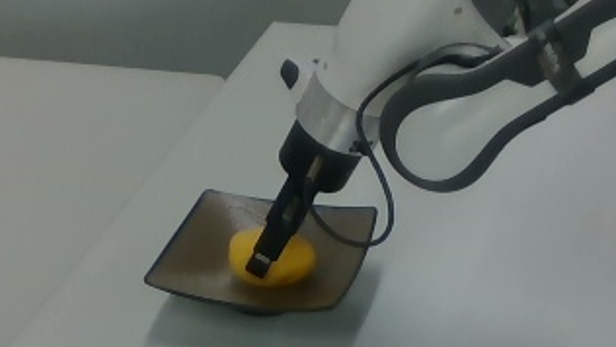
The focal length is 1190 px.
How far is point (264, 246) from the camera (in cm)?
118.7
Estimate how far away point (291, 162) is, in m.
1.153
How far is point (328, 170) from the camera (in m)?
1.142
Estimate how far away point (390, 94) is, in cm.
108.2
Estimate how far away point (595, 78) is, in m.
0.925
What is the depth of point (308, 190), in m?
1.159
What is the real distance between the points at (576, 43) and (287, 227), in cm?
33.7
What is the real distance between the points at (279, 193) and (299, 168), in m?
0.048
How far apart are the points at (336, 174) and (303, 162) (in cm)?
3.4
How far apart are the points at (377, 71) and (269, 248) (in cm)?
21.6
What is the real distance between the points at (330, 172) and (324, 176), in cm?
0.7
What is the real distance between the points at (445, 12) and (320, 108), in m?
0.143
